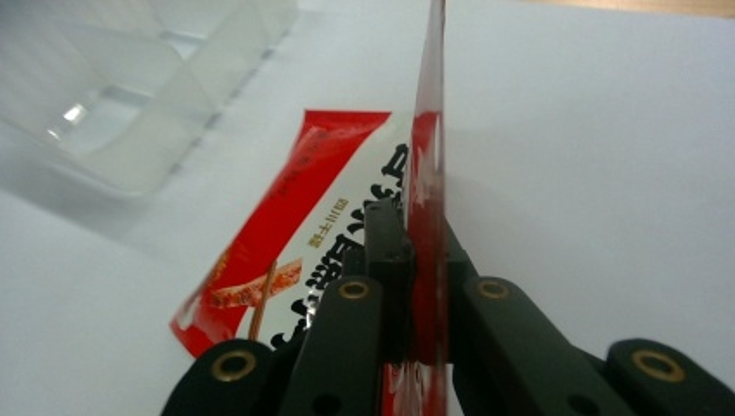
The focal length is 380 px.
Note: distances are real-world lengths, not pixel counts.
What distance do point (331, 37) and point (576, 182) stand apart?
0.22 meters

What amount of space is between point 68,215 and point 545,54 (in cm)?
34.6

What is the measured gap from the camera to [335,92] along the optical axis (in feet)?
0.90

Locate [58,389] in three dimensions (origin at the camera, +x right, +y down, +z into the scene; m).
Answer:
(-0.160, 0.094, 0.195)

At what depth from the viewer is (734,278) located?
6.77 inches

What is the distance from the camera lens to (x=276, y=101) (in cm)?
27.7

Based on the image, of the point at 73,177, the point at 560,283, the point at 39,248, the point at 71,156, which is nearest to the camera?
the point at 560,283

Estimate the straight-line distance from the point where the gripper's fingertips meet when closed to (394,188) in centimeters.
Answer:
11.4

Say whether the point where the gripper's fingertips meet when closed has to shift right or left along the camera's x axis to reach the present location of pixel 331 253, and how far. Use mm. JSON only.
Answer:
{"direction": "left", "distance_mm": 28}

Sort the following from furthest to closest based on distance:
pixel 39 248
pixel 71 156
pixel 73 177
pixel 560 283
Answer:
pixel 73 177
pixel 39 248
pixel 71 156
pixel 560 283

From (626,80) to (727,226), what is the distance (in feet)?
0.35

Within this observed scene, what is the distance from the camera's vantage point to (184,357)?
0.19m

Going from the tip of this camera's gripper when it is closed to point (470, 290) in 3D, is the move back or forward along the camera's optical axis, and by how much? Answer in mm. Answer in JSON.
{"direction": "back", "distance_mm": 38}

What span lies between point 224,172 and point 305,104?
0.07 m

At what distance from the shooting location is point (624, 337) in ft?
0.54

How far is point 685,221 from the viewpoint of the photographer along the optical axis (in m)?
0.19

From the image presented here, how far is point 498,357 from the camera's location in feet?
0.19

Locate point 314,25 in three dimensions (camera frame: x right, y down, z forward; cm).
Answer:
(-4.4, -15.6, 31.8)

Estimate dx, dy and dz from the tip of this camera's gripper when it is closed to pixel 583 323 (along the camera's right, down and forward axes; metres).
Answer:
(0.090, 0.044, 0.058)

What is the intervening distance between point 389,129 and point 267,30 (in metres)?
0.14

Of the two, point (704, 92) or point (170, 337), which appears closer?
point (170, 337)

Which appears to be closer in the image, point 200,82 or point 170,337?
point 170,337

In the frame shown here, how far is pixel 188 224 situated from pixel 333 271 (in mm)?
101

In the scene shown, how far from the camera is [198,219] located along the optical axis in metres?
0.23

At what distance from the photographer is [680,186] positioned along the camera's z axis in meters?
0.20

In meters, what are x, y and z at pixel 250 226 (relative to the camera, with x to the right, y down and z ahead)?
(-0.069, 0.010, 0.224)

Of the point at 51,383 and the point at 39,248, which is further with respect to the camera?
the point at 39,248
